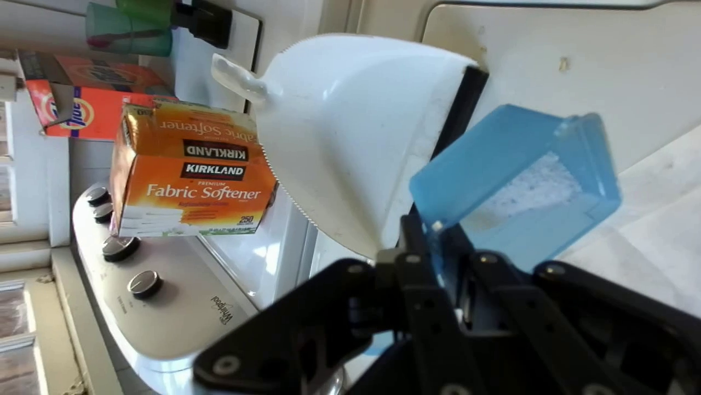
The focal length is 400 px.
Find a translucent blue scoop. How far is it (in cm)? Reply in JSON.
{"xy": [477, 159], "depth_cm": 16.1}
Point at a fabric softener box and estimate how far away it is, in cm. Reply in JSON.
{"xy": [191, 187], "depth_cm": 48.7}
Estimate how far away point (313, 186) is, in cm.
44.1
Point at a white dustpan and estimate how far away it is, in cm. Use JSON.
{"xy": [350, 121], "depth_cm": 43.9}
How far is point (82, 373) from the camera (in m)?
0.82
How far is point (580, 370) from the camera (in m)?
0.07
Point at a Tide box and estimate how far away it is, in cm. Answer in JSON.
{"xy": [104, 105], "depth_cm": 72.3}
